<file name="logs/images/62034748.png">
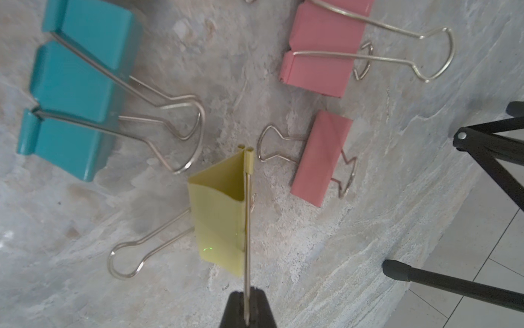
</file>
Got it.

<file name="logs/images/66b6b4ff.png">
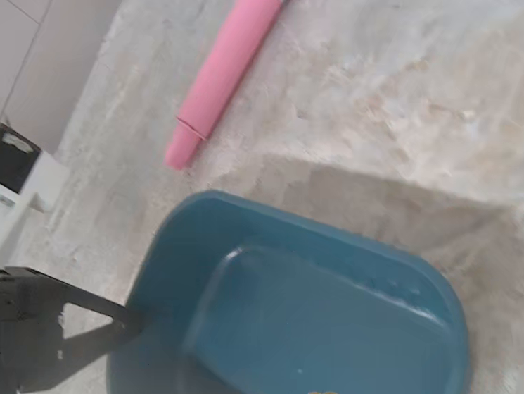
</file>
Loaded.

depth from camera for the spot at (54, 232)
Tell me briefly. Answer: The spot at (54, 232) sits about 0.60 m away.
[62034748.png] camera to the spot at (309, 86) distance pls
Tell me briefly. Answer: Roughly 0.13 m.
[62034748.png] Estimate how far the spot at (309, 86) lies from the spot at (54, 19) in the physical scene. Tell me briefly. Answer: Just about 0.10 m.
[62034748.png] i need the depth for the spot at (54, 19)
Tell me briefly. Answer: I'd say 0.07 m.
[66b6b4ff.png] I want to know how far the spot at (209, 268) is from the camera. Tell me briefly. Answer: The spot at (209, 268) sits about 0.39 m away.
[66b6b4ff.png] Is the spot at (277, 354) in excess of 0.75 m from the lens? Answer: no
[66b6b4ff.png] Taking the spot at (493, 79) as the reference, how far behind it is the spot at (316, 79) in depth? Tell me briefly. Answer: It's 0.10 m farther away.
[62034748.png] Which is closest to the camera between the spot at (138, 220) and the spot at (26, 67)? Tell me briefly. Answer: Pretty sure it's the spot at (26, 67).
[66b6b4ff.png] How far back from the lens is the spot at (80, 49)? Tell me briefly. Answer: Depth: 0.77 m.
